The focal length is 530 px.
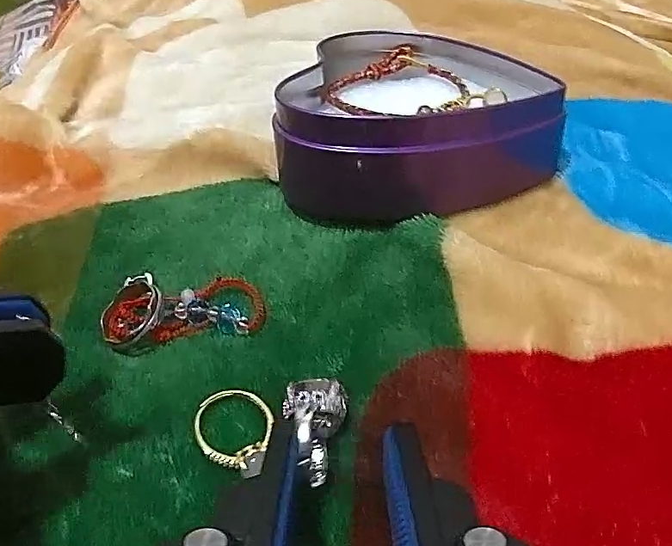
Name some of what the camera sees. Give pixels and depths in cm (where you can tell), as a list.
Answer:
- round charm [180,314]: 14.8 cm
- silver ring [315,417]
- purple heart-shaped tin [412,172]: 15.1 cm
- gold ring [233,430]

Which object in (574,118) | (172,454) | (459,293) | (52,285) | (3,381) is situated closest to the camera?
(3,381)

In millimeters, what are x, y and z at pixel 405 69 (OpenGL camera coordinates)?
(29, 86, -212)

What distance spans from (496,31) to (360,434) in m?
0.24

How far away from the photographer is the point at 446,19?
0.28 m

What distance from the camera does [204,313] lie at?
0.483 ft

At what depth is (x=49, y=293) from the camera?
0.16 metres

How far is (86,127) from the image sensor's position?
23.8 centimetres

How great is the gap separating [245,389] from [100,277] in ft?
0.23

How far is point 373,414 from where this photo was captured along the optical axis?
0.394 ft

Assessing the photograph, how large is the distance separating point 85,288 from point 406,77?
0.15 metres

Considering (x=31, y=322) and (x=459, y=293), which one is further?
(x=459, y=293)

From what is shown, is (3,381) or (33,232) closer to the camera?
(3,381)

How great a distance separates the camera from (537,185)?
0.17m

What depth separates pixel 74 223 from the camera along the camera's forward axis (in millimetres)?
183

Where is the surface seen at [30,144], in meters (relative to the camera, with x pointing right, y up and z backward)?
(-0.142, 0.062, -0.214)

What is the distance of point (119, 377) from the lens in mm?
133

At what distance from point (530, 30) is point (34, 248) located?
26.7 centimetres
